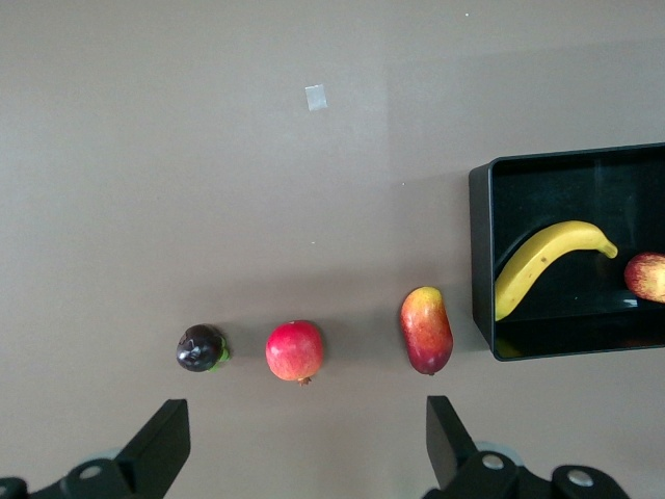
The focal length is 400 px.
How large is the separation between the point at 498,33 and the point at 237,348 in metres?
0.550

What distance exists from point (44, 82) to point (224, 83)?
0.774ft

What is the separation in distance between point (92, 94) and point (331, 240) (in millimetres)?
368

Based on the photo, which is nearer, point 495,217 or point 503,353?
point 503,353

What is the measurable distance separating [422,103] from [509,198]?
174 mm

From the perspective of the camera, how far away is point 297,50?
0.512 m

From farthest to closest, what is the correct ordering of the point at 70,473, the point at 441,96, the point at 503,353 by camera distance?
the point at 441,96
the point at 503,353
the point at 70,473

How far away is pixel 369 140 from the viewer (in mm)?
532

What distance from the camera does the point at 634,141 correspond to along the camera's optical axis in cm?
53.3

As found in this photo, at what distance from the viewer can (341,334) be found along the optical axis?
1.901 feet

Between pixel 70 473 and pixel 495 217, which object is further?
pixel 495 217

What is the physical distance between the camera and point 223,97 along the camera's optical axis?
20.58 inches

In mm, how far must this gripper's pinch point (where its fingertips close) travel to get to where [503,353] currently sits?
389

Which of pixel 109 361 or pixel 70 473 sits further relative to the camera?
pixel 109 361

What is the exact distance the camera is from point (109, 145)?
0.534 meters

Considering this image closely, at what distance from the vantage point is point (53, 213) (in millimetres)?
551

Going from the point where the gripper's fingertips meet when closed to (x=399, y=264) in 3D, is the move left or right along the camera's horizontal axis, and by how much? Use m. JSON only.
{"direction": "right", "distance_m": 0.099}

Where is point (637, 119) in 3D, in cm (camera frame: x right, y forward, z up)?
(39.7, 52.6, 17.8)

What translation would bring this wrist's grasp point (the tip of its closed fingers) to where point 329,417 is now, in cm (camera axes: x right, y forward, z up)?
(0.2, 43.9, -18.3)

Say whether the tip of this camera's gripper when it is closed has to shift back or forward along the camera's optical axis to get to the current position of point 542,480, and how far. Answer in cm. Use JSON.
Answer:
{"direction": "back", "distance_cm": 5.9}

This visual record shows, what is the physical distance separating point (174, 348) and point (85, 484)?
52.4 centimetres

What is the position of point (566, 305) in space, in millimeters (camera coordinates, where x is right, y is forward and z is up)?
(330, 571, -73)

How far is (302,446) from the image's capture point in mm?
613

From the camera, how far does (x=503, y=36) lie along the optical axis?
0.508 meters

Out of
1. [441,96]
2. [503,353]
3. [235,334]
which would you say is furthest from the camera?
[235,334]

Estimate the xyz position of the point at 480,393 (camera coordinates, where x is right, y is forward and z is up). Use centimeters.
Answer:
(21.5, 59.6, -20.7)

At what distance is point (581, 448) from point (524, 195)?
0.401 m
